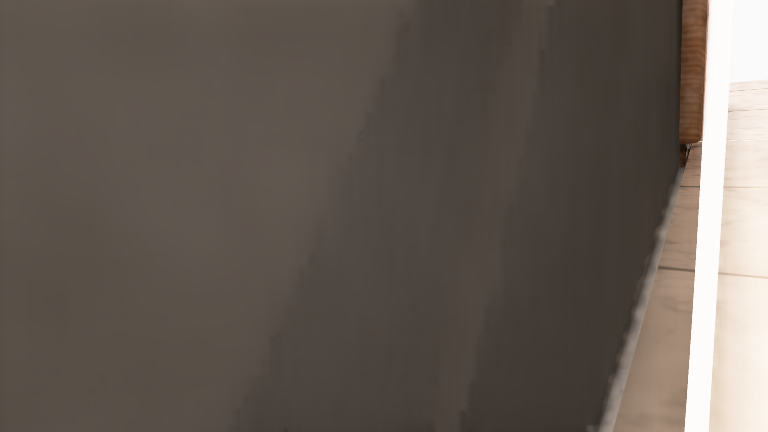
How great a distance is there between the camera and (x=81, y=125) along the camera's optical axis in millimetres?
74

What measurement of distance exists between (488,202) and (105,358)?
156 mm

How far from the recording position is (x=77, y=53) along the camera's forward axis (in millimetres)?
73

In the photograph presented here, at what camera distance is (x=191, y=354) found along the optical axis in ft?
0.30

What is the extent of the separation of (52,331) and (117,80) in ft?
0.13

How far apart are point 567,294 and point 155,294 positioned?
286 mm

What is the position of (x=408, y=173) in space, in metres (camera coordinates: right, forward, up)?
(0.008, 0.151, 0.013)

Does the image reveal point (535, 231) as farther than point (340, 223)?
Yes

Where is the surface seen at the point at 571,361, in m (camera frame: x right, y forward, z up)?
(0.130, 0.336, -0.101)

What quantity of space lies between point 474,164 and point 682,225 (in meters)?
0.75

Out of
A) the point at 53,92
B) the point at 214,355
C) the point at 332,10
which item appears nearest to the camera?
the point at 53,92

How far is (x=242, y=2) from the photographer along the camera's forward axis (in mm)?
97

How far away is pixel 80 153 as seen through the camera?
7.4cm

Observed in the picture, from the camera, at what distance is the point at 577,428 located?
1.184 feet

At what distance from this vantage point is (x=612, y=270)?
44.8cm

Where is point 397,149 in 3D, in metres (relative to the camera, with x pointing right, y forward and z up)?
(0.004, 0.145, 0.020)

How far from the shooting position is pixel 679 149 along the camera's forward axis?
3.364 feet

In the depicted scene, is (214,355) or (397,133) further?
(397,133)

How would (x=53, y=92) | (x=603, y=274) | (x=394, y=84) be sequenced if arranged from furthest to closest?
(x=603, y=274) → (x=394, y=84) → (x=53, y=92)

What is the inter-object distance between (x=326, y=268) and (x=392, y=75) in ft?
0.20

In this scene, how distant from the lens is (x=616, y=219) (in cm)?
45.2

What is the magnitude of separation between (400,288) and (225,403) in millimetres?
66

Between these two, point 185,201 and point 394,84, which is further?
point 394,84
